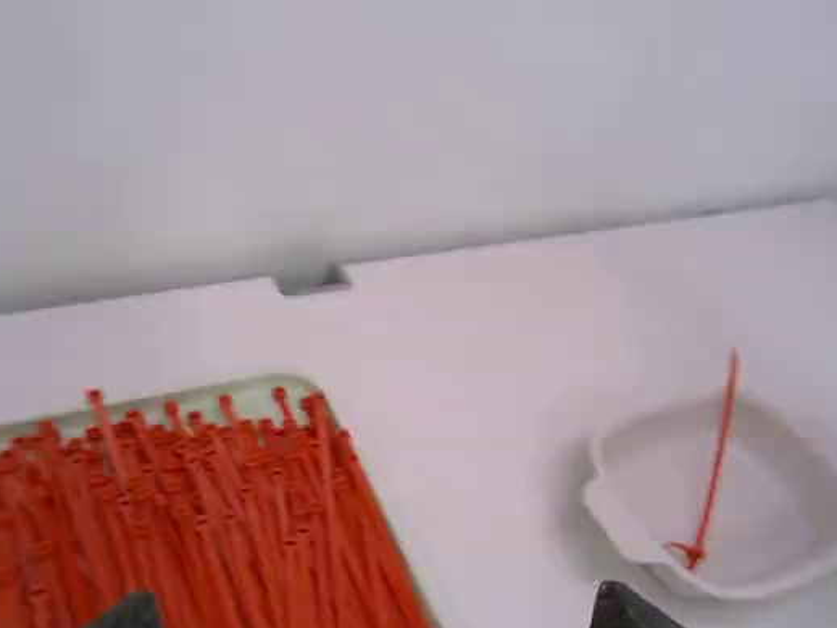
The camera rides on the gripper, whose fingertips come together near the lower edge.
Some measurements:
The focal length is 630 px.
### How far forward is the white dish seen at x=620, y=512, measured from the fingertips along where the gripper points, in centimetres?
24.2

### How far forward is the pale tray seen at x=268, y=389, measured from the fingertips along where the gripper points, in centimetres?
33.7

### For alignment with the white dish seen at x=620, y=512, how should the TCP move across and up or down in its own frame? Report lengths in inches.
5.9 to the right and 6.4 down

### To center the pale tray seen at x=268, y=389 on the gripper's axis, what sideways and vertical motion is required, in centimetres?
7.7 to the left and 12.5 down

